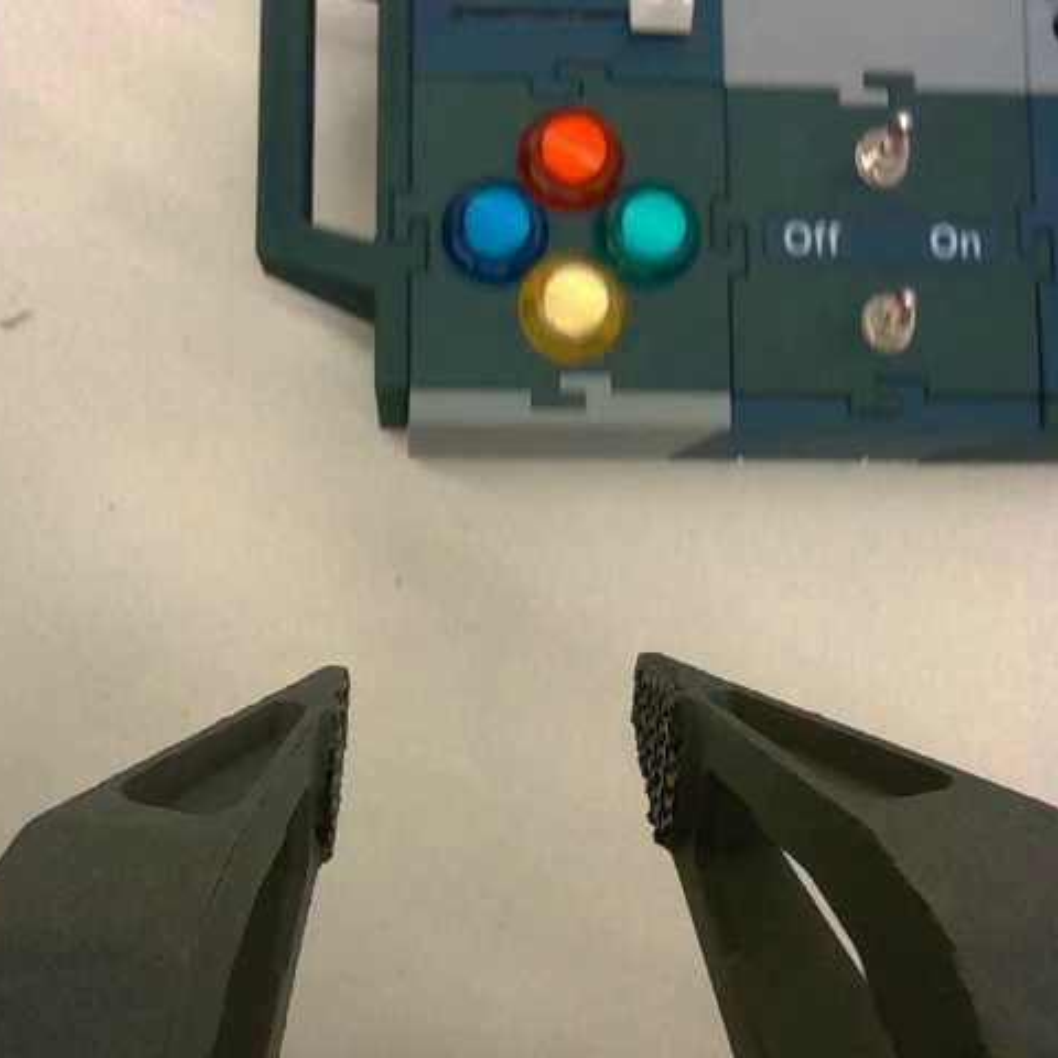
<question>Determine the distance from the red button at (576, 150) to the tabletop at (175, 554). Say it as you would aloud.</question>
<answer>Two hundred six millimetres.</answer>
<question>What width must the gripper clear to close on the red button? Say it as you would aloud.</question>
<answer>Thirty-two millimetres.</answer>
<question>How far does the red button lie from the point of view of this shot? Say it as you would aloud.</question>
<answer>Two hundred eighty-two millimetres.</answer>
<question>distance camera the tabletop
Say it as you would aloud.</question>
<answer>Three hundred sixty-four millimetres.</answer>
